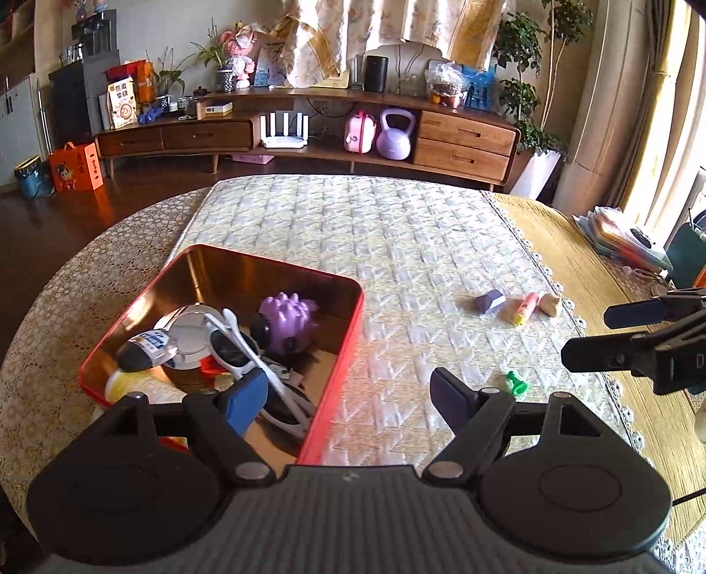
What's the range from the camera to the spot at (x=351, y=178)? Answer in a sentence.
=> The spot at (x=351, y=178) appears at a camera distance of 57cm.
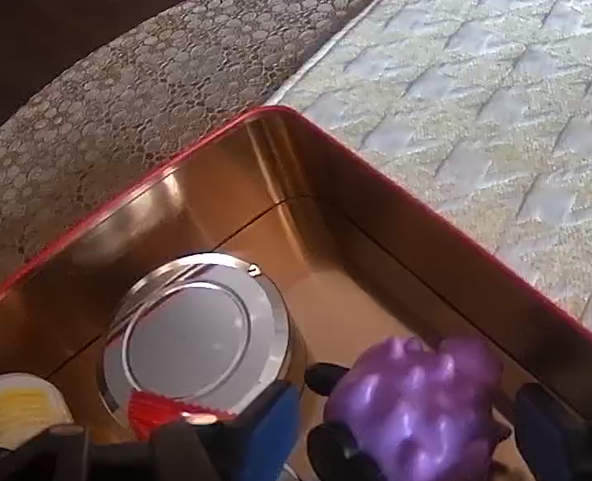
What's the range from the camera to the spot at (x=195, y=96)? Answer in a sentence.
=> The spot at (x=195, y=96) appears at a camera distance of 37cm.
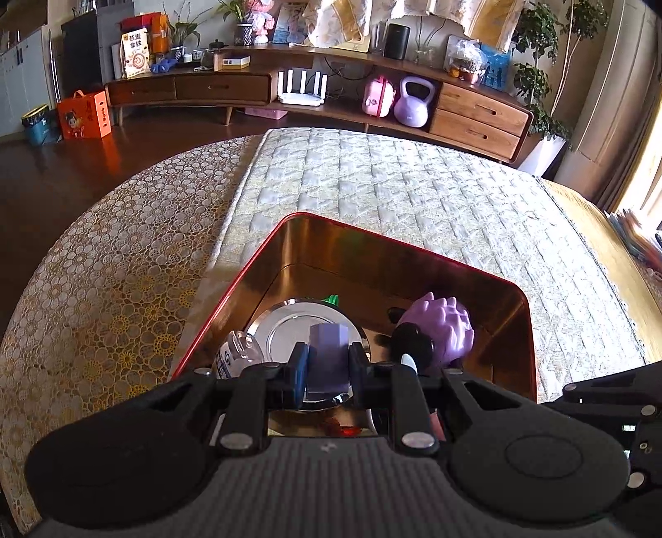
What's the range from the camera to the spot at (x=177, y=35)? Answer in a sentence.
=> The spot at (x=177, y=35) appears at a camera distance of 134cm.
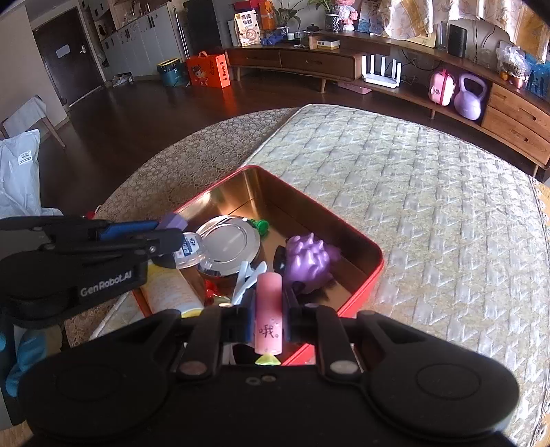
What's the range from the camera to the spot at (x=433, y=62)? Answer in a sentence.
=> The spot at (x=433, y=62) appears at a camera distance of 112cm.
